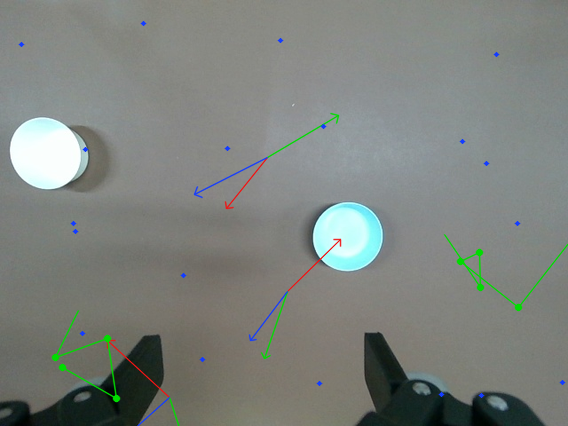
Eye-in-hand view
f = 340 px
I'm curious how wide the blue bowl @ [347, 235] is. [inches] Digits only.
4.8
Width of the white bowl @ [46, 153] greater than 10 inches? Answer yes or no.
No.
